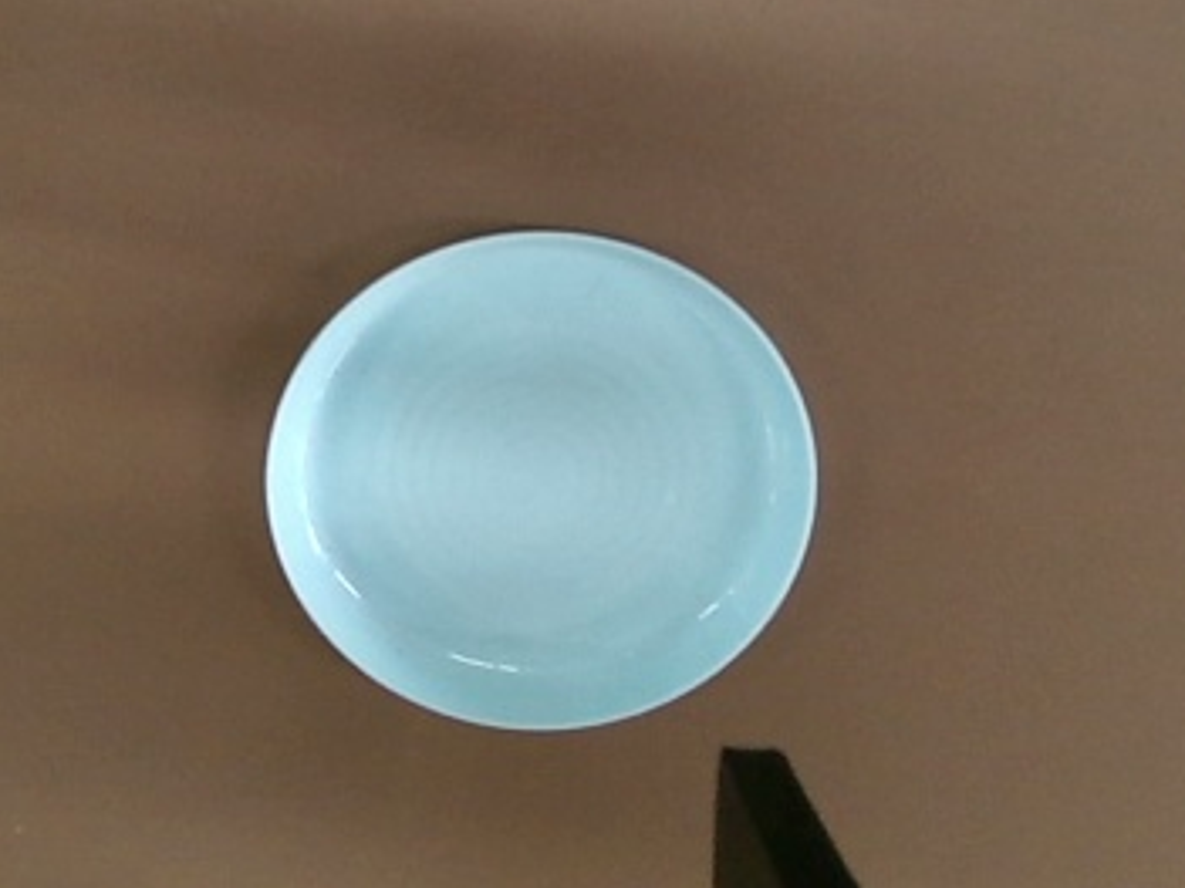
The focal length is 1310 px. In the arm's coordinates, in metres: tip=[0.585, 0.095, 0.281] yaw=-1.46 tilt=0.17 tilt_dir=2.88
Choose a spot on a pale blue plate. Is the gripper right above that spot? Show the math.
Pale blue plate: at (541, 450)
Where the gripper would land: (445, 252)
Offset right in the image: about 0.032 m
Offset up in the image: about -0.073 m
Image right, in the arm's axes = (cos(yaw), sin(yaw)) = (cos(-1.46), sin(-1.46)) = (0.111, -0.994)
Image up, in the arm's axes = (-sin(yaw), cos(yaw)) = (0.994, 0.111)
Move = offset right * image right + offset up * image up = 0.032 * (0.111, -0.994) + (-0.073) * (0.994, 0.111) = (-0.069, -0.040) m
Goal = tip + move = (0.585, 0.095) + (-0.069, -0.040) = (0.516, 0.055) m
Length of the move = sqrt((-0.069)^2 + (-0.040)^2) = 0.080 m
Lined up (within 0.02 m)? 0.080 >= 0.02, so no
